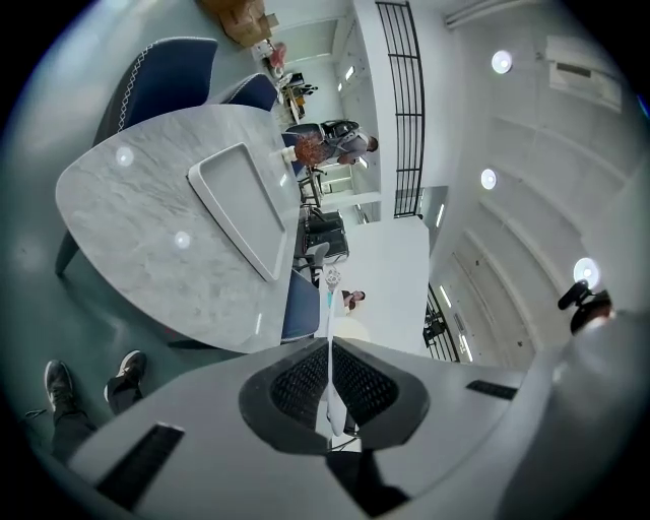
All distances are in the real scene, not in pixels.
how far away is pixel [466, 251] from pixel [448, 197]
232 cm
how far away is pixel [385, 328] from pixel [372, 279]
111 cm
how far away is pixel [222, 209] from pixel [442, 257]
764 cm
